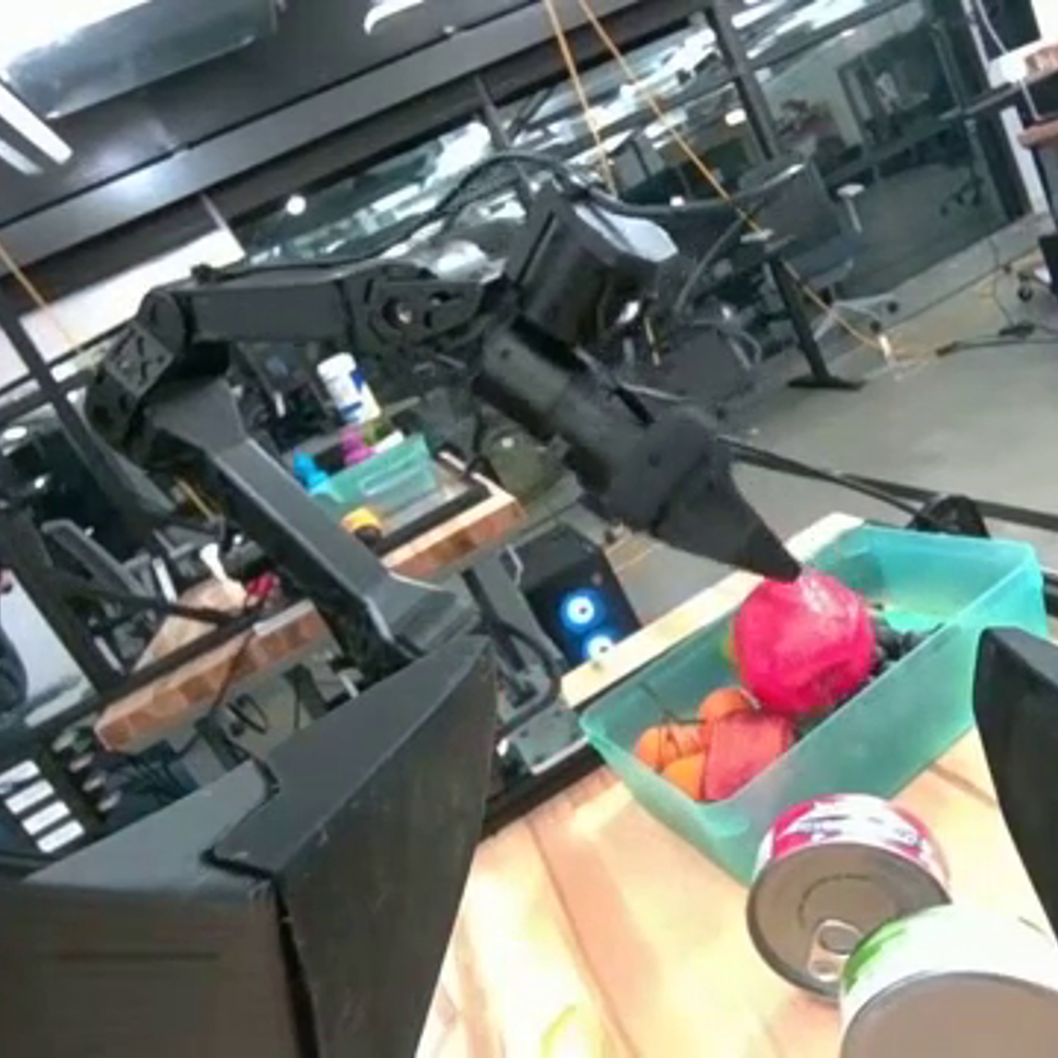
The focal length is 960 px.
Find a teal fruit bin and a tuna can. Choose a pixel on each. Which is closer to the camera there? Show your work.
Teal fruit bin: at (883, 739), depth: about 49.9 cm
Tuna can: at (850, 862), depth: about 37.9 cm
Comparison: 37.9 < 49.9
Closer to the camera: tuna can
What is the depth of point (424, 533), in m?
1.64
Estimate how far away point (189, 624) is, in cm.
180.4
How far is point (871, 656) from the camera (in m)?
0.52
